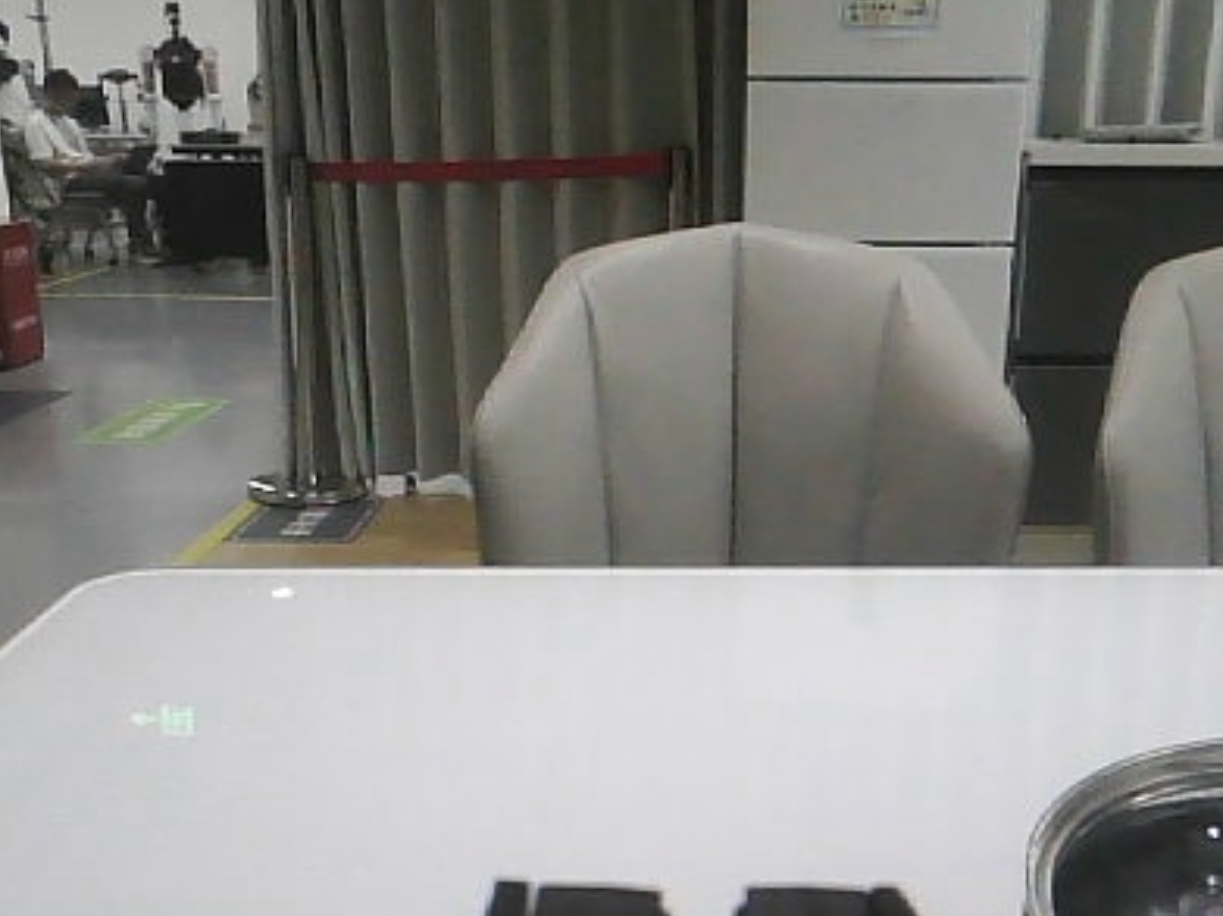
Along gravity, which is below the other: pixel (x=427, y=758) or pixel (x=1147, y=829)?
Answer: pixel (x=427, y=758)
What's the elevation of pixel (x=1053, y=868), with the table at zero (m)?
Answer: approximately 0.091 m
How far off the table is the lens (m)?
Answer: approximately 0.275 m
